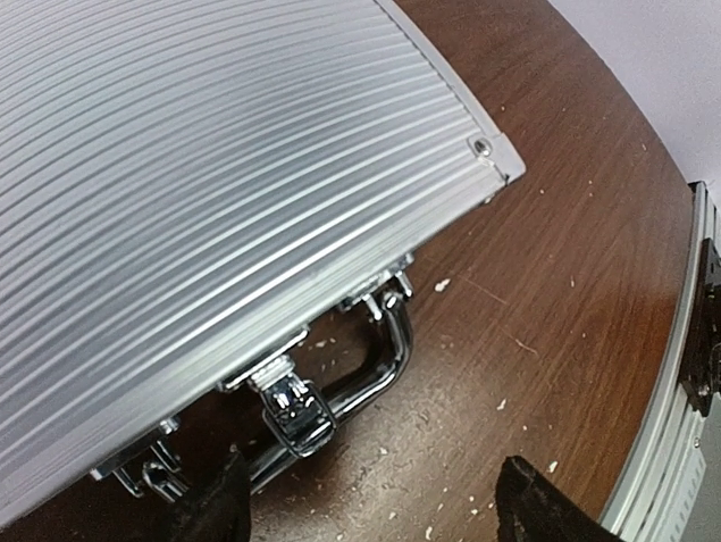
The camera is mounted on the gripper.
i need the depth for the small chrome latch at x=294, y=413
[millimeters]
110 mm

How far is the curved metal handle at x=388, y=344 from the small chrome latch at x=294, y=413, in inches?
1.8 in

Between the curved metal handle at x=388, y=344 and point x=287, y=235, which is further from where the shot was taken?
the curved metal handle at x=388, y=344

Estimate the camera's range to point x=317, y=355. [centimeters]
14.2 cm

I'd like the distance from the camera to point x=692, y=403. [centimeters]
23.2 cm

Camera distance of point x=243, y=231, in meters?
0.080 m

